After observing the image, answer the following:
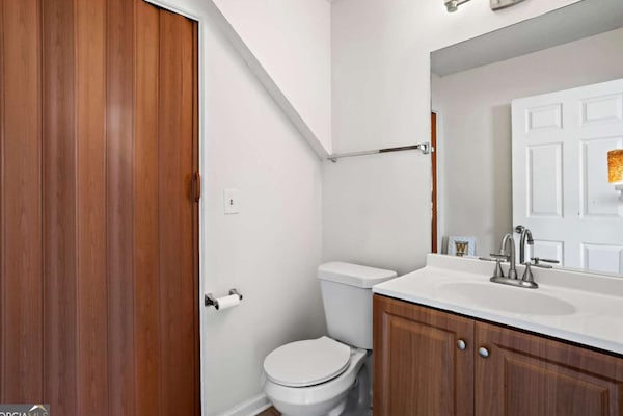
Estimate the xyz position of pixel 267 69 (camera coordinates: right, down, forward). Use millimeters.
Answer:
(-235, -740, 1672)

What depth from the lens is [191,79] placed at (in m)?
1.51

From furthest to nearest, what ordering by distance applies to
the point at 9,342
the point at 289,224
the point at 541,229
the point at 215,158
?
the point at 289,224 → the point at 215,158 → the point at 541,229 → the point at 9,342

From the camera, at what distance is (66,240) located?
119 cm

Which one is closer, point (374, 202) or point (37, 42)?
point (37, 42)

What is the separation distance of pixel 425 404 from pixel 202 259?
1.12 metres

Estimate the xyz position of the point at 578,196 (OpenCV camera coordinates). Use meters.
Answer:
(1.05, -0.05, 1.22)

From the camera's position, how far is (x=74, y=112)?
46.7 inches

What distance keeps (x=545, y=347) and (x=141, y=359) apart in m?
1.48

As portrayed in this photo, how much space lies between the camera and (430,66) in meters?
1.58

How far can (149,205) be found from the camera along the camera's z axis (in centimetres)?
138

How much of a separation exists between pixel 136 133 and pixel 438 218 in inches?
57.4

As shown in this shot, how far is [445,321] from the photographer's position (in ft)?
3.51

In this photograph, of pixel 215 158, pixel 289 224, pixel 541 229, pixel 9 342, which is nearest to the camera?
pixel 9 342

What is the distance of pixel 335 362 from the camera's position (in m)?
1.47

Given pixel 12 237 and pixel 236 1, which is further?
pixel 236 1

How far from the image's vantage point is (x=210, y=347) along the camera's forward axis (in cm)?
157

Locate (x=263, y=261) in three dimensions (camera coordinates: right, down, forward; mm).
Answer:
(-274, 304, 1799)

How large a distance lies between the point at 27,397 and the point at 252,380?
0.96m

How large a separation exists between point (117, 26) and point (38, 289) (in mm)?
1052

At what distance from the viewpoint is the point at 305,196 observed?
2033 millimetres

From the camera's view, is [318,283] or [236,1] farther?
[318,283]

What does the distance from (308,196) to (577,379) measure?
1518 mm
